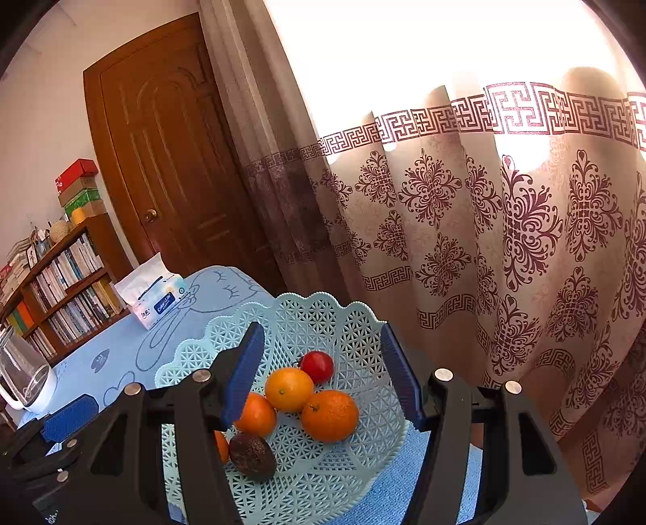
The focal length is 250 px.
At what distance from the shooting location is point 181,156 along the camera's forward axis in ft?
3.582

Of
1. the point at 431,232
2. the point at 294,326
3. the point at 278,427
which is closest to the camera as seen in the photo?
the point at 278,427

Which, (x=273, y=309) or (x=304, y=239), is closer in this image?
(x=273, y=309)

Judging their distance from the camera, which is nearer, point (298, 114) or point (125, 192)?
point (298, 114)

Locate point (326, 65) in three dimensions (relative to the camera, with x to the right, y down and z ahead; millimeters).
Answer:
(15, -511, 484)

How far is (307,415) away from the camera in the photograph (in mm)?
148

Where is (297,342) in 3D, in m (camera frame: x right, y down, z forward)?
(-0.023, 0.077, 0.239)

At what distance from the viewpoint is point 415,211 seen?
1.318ft

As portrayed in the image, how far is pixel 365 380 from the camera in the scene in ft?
0.588

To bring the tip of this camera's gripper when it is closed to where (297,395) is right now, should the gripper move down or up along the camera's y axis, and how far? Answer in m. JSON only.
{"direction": "down", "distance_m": 0.057}

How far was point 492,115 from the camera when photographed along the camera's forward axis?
16.6cm

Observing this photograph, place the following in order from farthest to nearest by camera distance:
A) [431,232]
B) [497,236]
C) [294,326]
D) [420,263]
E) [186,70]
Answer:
[186,70] → [420,263] → [431,232] → [497,236] → [294,326]

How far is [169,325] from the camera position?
14.40 inches

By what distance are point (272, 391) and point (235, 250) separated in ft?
4.196

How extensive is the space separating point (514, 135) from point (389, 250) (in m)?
0.518

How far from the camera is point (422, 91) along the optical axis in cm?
32.5

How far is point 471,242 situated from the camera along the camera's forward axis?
1.415 feet

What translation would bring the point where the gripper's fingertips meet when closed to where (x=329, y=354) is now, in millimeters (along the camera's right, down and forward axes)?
(7, 46, 89)

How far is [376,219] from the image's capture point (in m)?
0.630

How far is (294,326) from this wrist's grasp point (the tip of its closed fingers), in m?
0.120

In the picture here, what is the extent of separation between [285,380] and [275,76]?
94.5cm

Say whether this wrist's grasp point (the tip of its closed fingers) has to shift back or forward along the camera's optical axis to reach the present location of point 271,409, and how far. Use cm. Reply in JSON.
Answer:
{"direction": "forward", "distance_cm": 3.3}

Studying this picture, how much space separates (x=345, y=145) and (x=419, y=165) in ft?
0.801

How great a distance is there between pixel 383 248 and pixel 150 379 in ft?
1.997

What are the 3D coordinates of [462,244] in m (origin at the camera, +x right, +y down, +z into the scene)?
(0.288, -0.042, 0.445)

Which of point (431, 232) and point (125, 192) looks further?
point (125, 192)

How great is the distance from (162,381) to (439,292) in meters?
0.499
